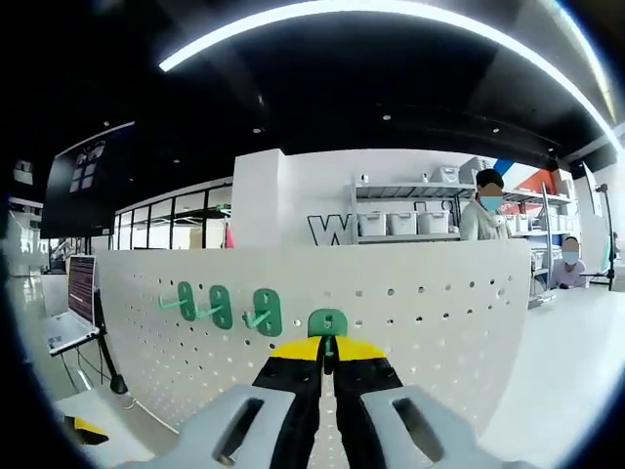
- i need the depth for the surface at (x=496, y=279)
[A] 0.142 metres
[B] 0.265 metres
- A
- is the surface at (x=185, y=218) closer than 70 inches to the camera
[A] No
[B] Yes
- A
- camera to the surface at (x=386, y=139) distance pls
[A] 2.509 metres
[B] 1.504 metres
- A
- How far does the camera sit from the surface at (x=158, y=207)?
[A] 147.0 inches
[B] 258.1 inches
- A
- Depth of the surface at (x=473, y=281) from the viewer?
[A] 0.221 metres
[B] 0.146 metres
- B
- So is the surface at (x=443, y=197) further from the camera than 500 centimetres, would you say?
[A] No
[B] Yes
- A
